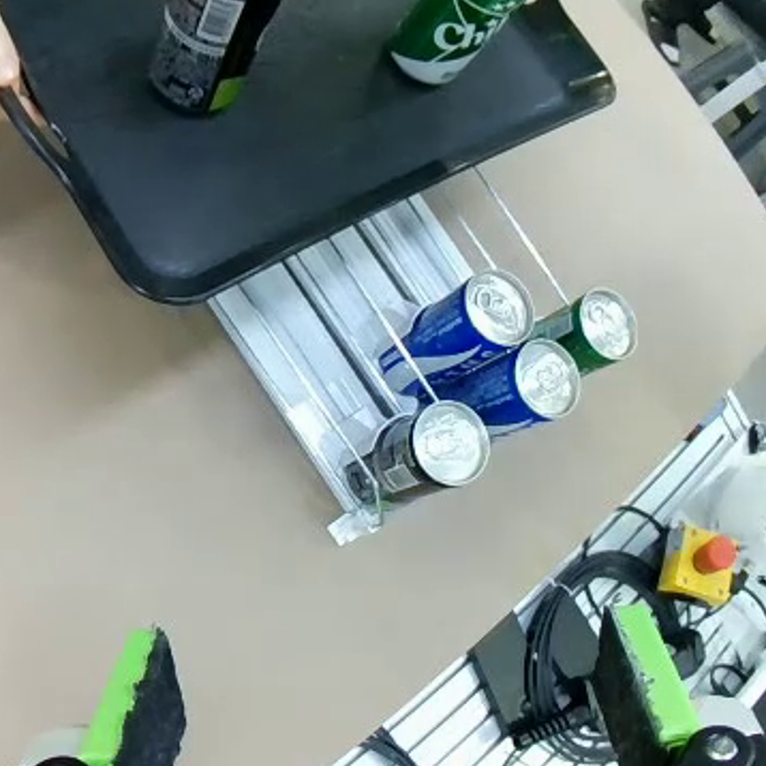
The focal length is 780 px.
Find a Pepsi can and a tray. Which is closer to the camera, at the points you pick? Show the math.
Pepsi can: at (480, 322), depth ≈ 46.9 cm
Tray: at (193, 204), depth ≈ 41.9 cm
Depths: 41.9 < 46.9
Closer: tray
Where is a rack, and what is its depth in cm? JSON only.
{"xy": [313, 322], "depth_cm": 58.0}
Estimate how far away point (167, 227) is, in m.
0.41
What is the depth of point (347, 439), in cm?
56.8
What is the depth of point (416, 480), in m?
0.47
